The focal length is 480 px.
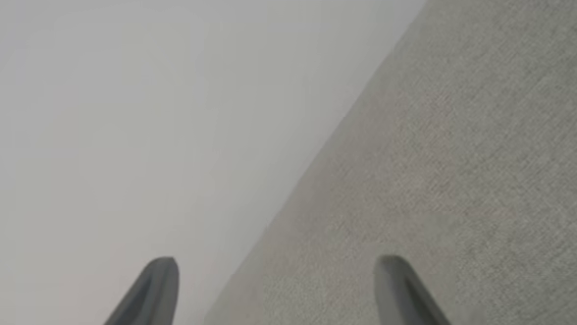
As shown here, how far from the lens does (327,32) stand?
1.892 feet

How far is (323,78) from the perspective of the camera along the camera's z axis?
23.78 inches

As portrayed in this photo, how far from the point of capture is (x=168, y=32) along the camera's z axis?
0.561 m

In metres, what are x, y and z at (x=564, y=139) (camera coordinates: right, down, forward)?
(0.110, -0.009, 0.200)

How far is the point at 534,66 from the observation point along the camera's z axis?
0.767 feet

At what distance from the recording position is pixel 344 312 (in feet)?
0.897

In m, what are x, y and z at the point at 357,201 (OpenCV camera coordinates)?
(0.045, 0.026, 0.318)

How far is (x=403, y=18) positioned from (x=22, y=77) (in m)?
0.450

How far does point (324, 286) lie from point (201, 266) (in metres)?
0.466

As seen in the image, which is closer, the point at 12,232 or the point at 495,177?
the point at 495,177

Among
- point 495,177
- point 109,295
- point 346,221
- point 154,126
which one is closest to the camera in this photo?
point 495,177

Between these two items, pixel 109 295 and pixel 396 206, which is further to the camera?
pixel 109 295

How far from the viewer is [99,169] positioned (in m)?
0.635

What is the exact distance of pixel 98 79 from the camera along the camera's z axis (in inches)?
22.73

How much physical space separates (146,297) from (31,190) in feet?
2.075

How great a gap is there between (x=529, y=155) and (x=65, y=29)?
0.508 meters

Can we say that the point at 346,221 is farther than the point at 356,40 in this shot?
No

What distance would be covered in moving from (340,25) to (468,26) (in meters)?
0.284

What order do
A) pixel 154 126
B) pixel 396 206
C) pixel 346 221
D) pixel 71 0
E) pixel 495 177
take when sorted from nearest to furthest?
pixel 495 177, pixel 396 206, pixel 346 221, pixel 71 0, pixel 154 126

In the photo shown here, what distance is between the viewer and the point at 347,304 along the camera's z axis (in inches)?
10.83

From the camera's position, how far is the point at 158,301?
93 millimetres

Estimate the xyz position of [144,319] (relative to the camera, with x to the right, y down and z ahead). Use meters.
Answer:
(-0.027, 0.029, 0.088)

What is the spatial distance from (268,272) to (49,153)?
0.378 meters
